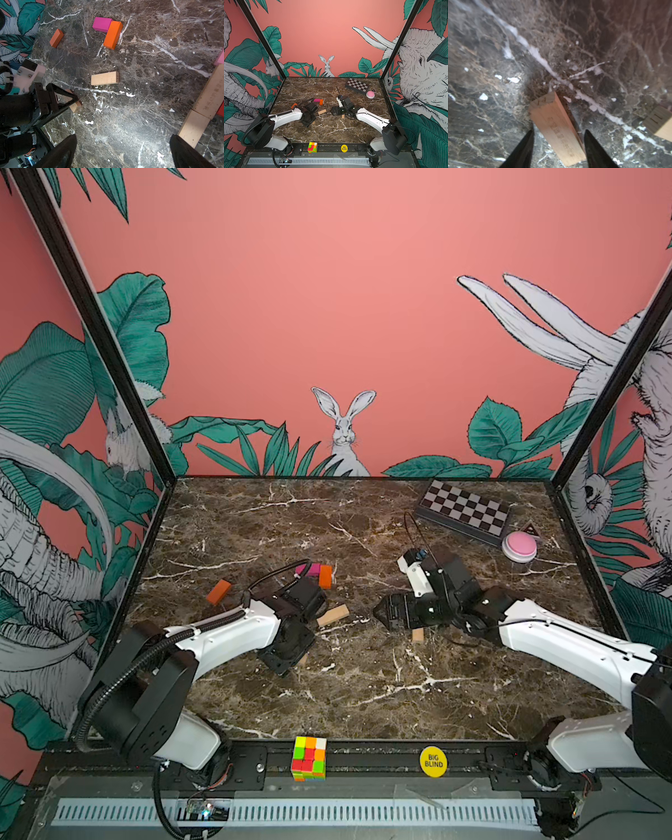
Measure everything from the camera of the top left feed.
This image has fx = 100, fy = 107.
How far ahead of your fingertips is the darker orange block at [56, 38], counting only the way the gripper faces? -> Around 32.0 cm
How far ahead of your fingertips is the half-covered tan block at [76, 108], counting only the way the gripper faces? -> Around 14.7 cm
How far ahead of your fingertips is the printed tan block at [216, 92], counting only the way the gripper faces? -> Around 5.9 cm
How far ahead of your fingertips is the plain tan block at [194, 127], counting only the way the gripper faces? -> Around 4.3 cm
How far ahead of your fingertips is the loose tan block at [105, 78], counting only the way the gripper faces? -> Around 15.1 cm
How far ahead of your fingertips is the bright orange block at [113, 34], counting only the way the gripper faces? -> Around 19.8 cm
